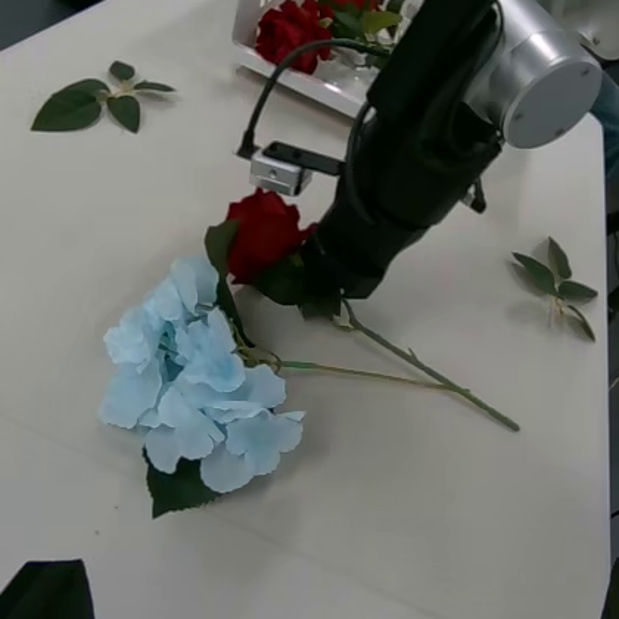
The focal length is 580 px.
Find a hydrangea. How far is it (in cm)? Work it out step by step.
Location: (180, 370)
Endpoints: (134, 307), (244, 485)
Span in the image = √((244 − 134)² + (485 − 307)²) = 209 px
Physical span ≈ 14.4 cm
Distance from the camera = focal length × physical span / span in the image = 580 × 14.4 / 209 = 40.0 cm
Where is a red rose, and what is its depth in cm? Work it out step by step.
Location: (266, 229)
Endpoints: (228, 252), (292, 206)
Span in the image = √((292 − 228)² + (252 − 206)²) = 79 px
Physical span ≈ 6.2 cm
Distance from the camera = focal length × physical span / span in the image = 580 × 6.2 / 79 = 45.5 cm
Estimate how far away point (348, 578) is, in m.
0.380
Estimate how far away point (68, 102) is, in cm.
59.3
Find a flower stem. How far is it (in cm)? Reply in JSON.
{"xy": [354, 322], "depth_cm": 52.1}
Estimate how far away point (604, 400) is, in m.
0.558
